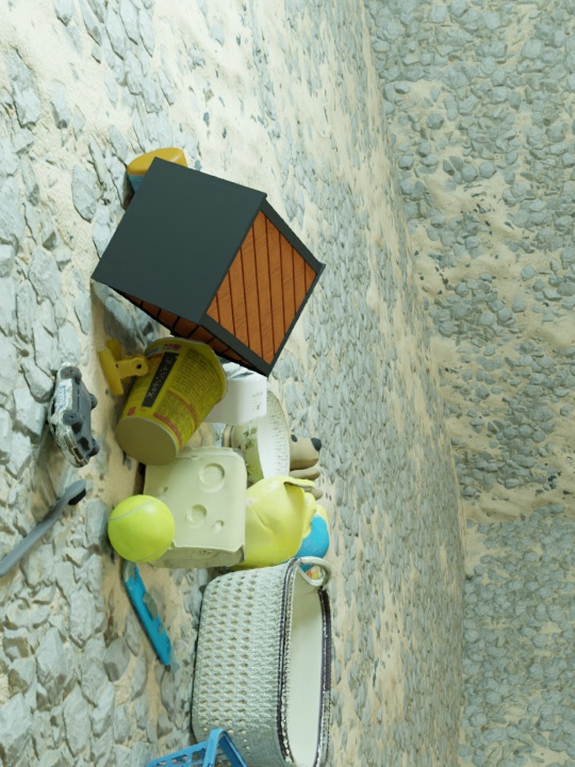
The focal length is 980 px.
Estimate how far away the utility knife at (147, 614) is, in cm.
101.8
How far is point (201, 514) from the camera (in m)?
0.990
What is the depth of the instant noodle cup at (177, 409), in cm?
102.1
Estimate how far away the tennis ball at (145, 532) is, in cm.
95.4
